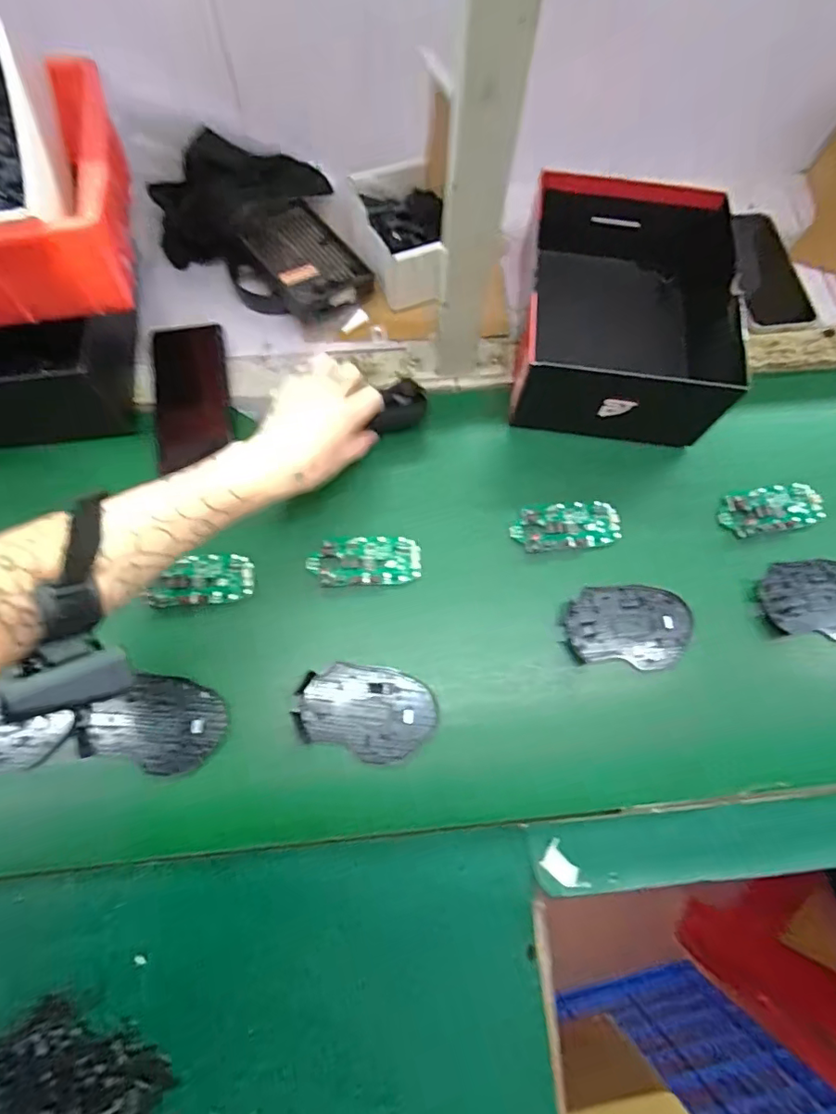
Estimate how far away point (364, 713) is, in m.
0.43
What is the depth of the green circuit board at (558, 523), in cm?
48.8
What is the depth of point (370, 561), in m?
0.47
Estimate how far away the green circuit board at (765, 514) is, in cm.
50.6
